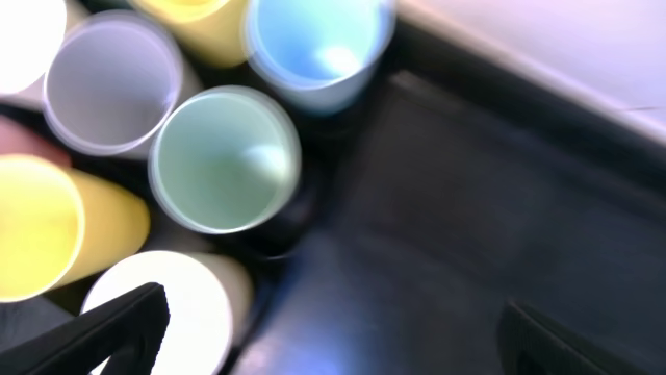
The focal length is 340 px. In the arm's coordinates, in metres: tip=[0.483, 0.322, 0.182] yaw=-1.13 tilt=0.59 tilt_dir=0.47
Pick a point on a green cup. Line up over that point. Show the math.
Green cup: pixel (225, 157)
Spot straight below the gripper: (337, 257)
Gap right in the image ≈ -0.079 m
Gap up in the image ≈ 0.068 m
Image right, in the arm's axes = (cos(yaw), sin(yaw)) = (cos(-1.13), sin(-1.13)) = (0.427, -0.904)
Image up, in the arm's axes = (-sin(yaw), cos(yaw)) = (0.904, 0.427)
Move = gap right · image right + gap up · image up = -0.079 · (0.427, -0.904) + 0.068 · (0.904, 0.427) = (0.028, 0.100) m
New position = tip + move = (0.483, 0.322) + (0.028, 0.100) = (0.511, 0.422) m
Length of the move = √(0.028² + 0.100²) = 0.104 m
Lined up to begin with (within 0.02 m)? 0.104 ≥ 0.02, so no
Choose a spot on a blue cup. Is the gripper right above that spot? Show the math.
Blue cup: pixel (316, 42)
Spot straight below the gripper: (337, 257)
Gap right in the image ≈ -0.017 m
Gap up in the image ≈ 0.146 m
Image right, in the arm's axes = (cos(yaw), sin(yaw)) = (cos(-1.13), sin(-1.13)) = (0.427, -0.904)
Image up, in the arm's axes = (-sin(yaw), cos(yaw)) = (0.904, 0.427)
Move = gap right · image right + gap up · image up = -0.017 · (0.427, -0.904) + 0.146 · (0.904, 0.427) = (0.125, 0.078) m
New position = tip + move = (0.483, 0.322) + (0.125, 0.078) = (0.608, 0.400) m
Length of the move = √(0.125² + 0.078²) = 0.147 m
Lined up (within 0.02 m)? 0.147 ≥ 0.02, so no
